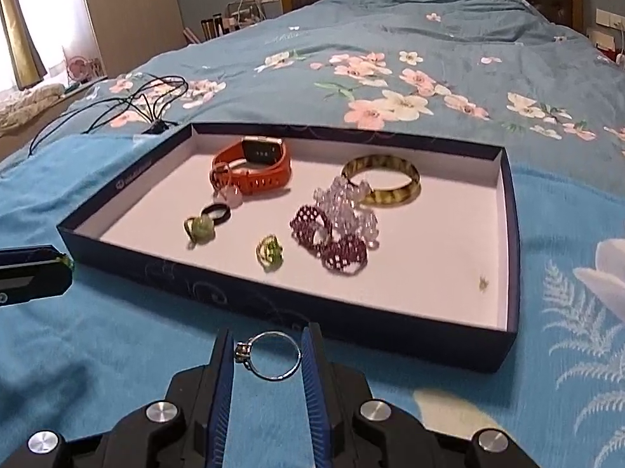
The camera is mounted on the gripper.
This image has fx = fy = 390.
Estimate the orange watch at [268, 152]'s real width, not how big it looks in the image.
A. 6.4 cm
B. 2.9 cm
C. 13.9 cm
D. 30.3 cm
A. 6.4 cm
